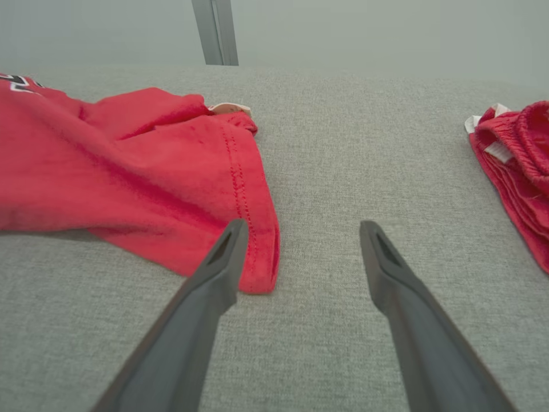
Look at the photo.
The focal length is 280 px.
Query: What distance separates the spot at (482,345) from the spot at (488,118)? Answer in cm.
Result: Roughly 18.4 centimeters.
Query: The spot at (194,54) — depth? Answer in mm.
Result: Close to 645 millimeters.
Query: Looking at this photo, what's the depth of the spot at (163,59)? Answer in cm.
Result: The camera is 66.0 centimeters from the spot at (163,59).
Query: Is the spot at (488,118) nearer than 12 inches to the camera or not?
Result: Yes.
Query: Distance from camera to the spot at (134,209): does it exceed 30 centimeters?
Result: No.
